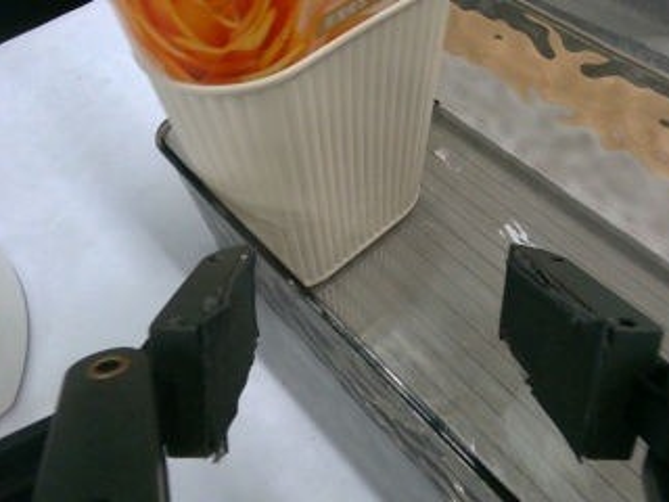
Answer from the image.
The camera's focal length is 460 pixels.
Input: At what distance from the camera does the spot at (667, 335) appear? A rough figure will do. Reply in plain English.
Output: It's 19 centimetres away.
Input: How much is the distance from the ribbed tray floor near (442, 314) to the spot at (667, 335)? A rough figure will do. Reply in plain English.
Output: The distance is about 10 centimetres.
Input: Would you say the spot at (99, 279) or the spot at (479, 379) is farther from the camera? Reply in plain English.
Output: That would be the spot at (99, 279).
